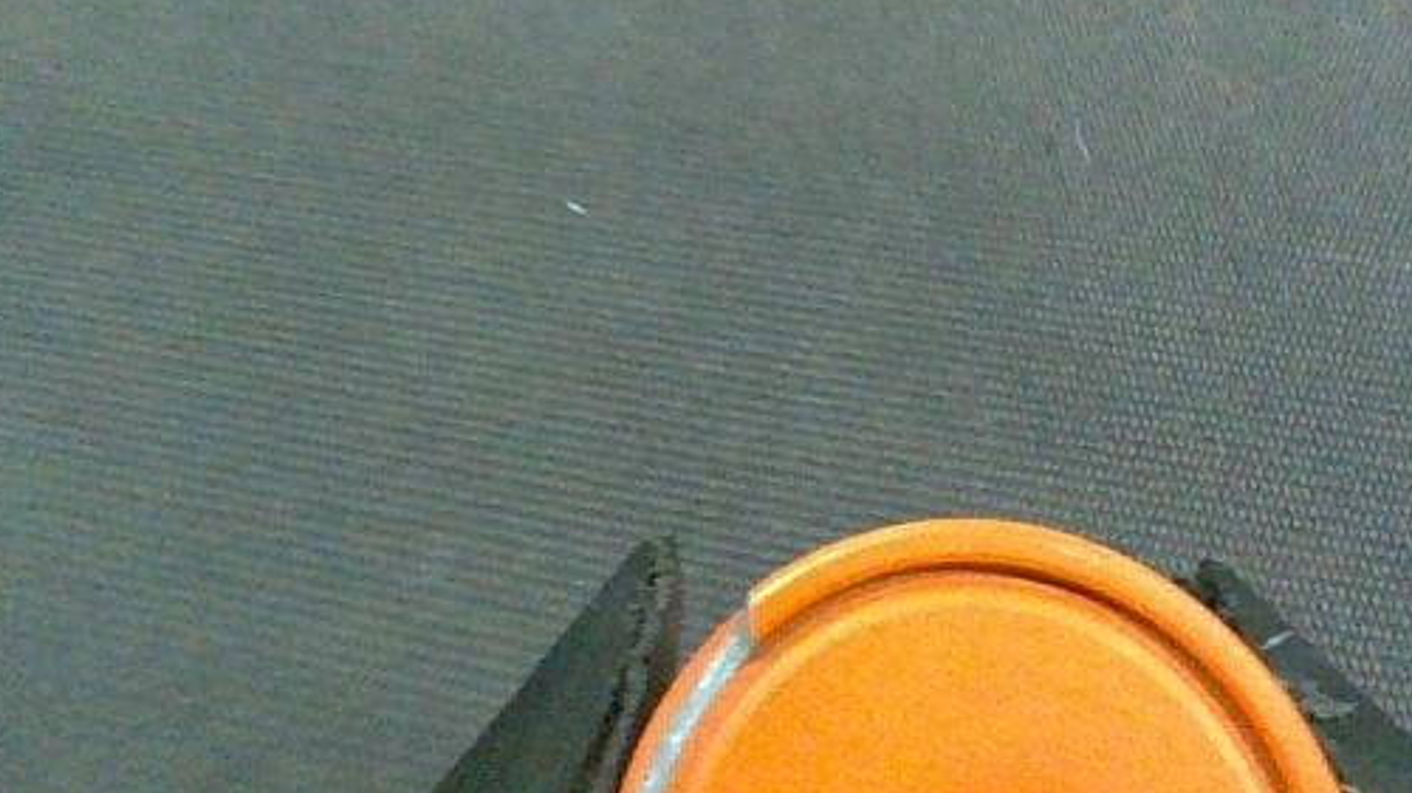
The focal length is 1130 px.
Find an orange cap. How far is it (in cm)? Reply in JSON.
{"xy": [958, 729], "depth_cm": 6.9}
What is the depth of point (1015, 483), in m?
0.175
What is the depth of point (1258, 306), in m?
0.186
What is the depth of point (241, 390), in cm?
19.3
